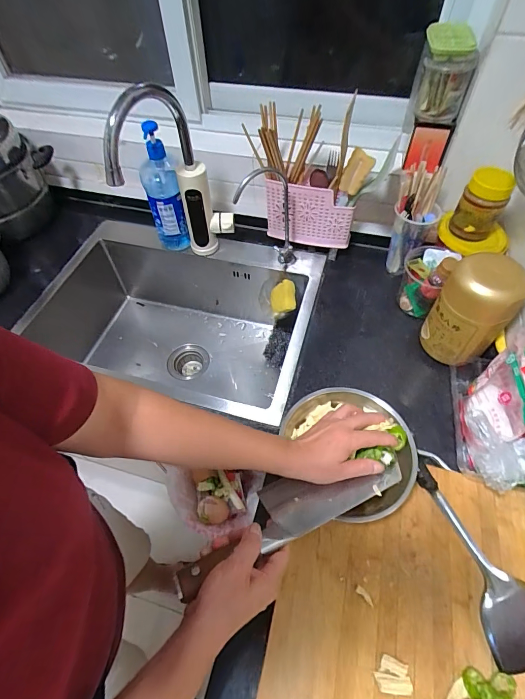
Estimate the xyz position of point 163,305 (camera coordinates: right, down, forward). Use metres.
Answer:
(-0.276, -0.124, 1.015)

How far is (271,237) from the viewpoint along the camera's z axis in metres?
0.83

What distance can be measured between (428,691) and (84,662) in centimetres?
37.6

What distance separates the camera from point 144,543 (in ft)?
2.44

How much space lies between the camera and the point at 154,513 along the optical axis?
1232 millimetres

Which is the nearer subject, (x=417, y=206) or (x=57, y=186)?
(x=417, y=206)

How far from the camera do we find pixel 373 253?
826mm

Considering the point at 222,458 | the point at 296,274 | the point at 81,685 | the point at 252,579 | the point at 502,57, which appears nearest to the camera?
the point at 81,685

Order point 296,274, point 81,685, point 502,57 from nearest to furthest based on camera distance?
point 81,685, point 502,57, point 296,274

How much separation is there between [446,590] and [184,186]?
77.4 centimetres

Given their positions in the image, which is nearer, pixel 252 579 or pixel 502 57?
pixel 252 579

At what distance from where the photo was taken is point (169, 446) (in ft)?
1.34

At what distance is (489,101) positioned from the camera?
0.61m

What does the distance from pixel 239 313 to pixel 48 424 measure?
2.313ft

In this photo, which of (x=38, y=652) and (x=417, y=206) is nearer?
(x=38, y=652)

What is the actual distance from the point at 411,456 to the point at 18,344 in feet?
1.58

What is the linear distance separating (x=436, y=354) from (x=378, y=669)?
0.47 m

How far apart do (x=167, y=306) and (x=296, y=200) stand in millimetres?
468

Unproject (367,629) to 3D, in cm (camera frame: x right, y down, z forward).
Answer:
(12.6, 33.8, 43.7)

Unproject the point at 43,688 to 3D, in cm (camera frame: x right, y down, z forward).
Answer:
(-13.9, 21.5, 23.0)

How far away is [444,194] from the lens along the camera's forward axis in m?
0.71

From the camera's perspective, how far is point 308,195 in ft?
2.35

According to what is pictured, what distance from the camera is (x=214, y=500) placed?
614mm
